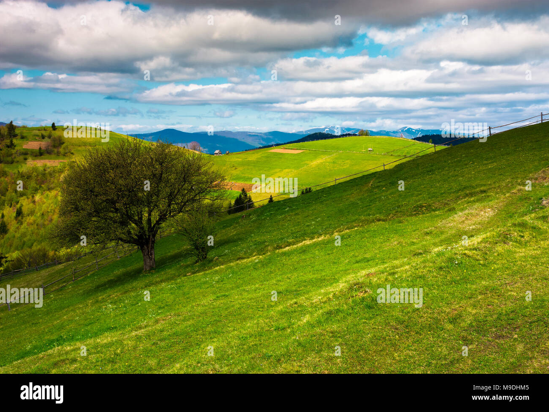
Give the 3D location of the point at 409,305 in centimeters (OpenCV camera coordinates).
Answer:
(636, 468, 1609)

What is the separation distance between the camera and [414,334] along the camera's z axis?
14222 millimetres

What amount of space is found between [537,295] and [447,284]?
142 inches

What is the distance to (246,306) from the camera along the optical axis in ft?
68.6

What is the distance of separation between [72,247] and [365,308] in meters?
39.5

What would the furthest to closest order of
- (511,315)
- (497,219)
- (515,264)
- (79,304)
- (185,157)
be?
(185,157), (79,304), (497,219), (515,264), (511,315)

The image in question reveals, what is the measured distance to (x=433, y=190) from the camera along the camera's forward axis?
37113mm

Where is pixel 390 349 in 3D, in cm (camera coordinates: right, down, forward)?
(460, 570, 1356)

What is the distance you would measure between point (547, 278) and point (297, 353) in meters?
12.1

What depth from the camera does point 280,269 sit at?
27.7m

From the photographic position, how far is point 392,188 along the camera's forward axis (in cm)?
4443

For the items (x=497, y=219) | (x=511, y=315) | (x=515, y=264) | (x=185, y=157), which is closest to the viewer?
(x=511, y=315)

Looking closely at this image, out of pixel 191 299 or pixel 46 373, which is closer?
pixel 46 373

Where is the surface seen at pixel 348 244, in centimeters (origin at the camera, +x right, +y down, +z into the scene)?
(625, 322, 2873)

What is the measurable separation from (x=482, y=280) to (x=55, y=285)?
60.8 m

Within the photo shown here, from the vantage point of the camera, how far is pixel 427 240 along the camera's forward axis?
79.0ft

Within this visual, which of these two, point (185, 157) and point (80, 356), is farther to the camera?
point (185, 157)

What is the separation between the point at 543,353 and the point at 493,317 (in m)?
2.23

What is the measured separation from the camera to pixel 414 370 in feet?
40.4

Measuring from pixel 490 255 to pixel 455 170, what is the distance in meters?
27.2

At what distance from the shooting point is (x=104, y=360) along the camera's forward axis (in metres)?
18.0

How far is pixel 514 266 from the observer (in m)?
17.4

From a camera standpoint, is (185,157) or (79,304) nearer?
(79,304)
